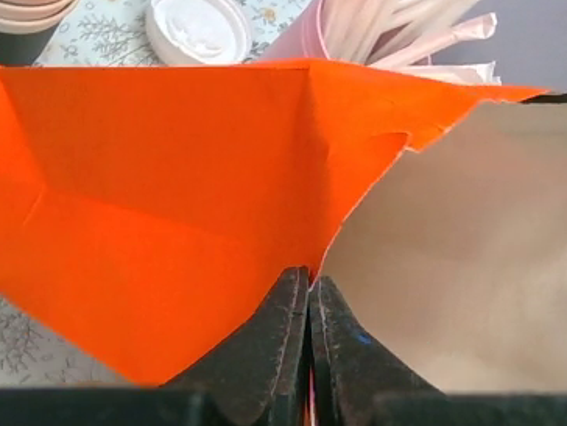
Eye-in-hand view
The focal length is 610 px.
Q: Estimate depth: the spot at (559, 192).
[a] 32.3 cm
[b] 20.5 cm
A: b
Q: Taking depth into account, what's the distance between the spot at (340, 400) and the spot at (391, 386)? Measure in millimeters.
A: 10 mm
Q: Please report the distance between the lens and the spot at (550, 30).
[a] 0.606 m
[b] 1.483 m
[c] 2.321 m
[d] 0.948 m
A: a
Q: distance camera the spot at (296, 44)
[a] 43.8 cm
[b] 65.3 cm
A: a
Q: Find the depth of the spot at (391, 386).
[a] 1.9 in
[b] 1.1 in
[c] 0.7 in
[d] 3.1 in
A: d
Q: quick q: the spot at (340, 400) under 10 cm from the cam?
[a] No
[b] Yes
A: b
